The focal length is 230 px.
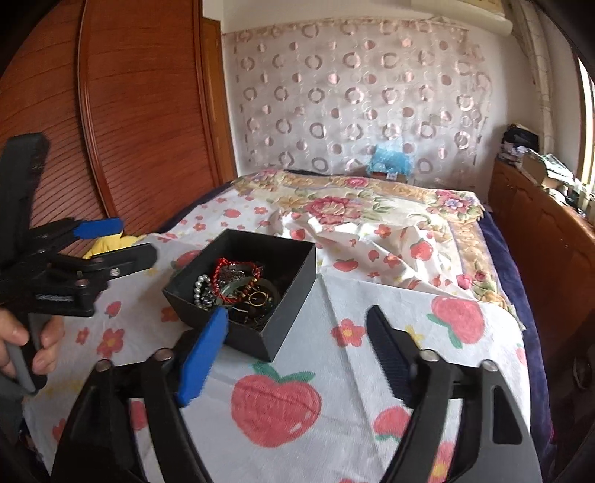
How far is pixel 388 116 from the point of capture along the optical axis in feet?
5.036

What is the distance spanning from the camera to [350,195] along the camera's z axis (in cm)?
114.4

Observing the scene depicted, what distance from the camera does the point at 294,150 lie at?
1.985 metres

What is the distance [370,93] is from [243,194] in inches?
53.17

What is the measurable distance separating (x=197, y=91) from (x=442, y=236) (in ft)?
4.616

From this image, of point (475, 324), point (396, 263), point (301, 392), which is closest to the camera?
point (301, 392)

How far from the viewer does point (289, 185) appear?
4.213ft

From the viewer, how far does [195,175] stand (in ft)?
3.678

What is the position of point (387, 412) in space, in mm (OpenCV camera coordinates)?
(77, 137, 147)

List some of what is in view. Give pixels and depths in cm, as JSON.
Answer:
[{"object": "wooden panel wall", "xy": [129, 112], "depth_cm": 62.9}]

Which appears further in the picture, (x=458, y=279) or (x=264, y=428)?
(x=458, y=279)

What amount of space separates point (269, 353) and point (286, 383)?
3.3 centimetres

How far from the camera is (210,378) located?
186 mm

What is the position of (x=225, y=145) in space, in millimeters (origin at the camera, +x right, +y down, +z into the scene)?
(-700, -1032, 2016)

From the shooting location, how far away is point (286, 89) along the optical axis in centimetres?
164.6

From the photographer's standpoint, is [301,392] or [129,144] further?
[129,144]

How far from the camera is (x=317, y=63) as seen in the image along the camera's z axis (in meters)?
1.422

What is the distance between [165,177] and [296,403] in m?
1.104
